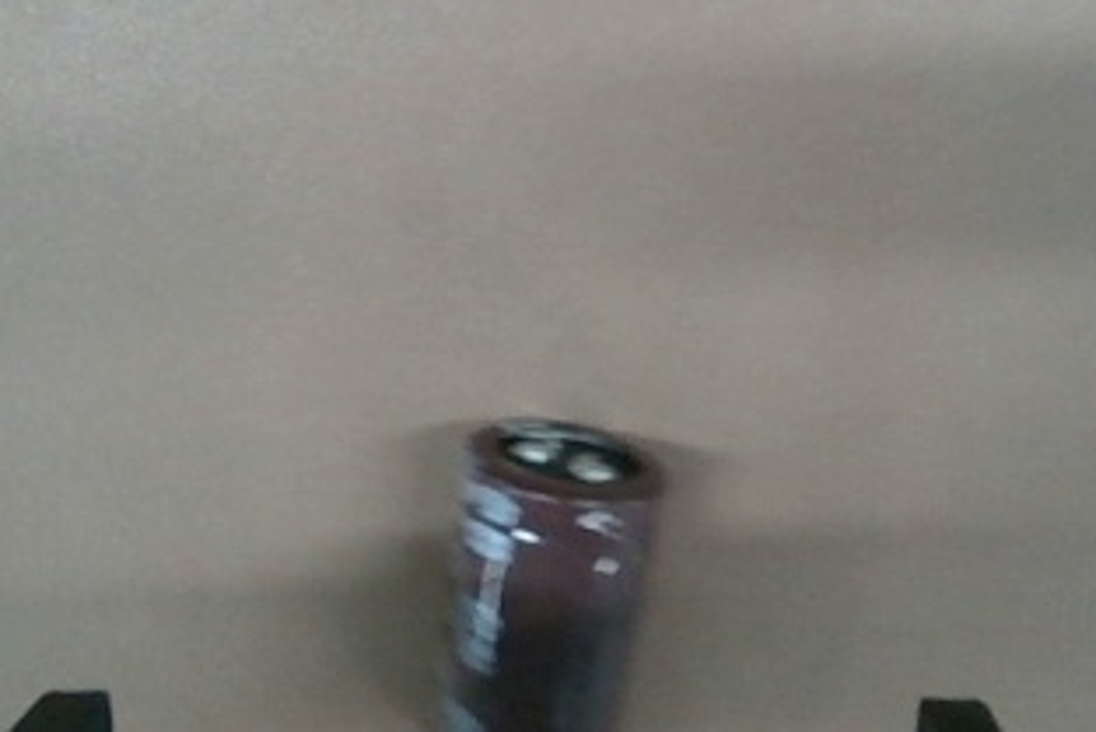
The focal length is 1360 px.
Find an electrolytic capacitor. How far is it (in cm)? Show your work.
Pixel: (537, 649)
Endpoints: (454, 644), (628, 668)
Apparent span = sqrt((628 - 454)**2 + (668 - 644)**2) = 176 px
Real span ~ 2.6 cm
Distance from the camera = focal length * real span / apparent span = 1360 * 2.6 / 176 = 20.1 cm
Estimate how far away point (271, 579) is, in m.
0.216
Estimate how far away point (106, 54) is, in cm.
20.0
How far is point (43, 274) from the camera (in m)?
0.206
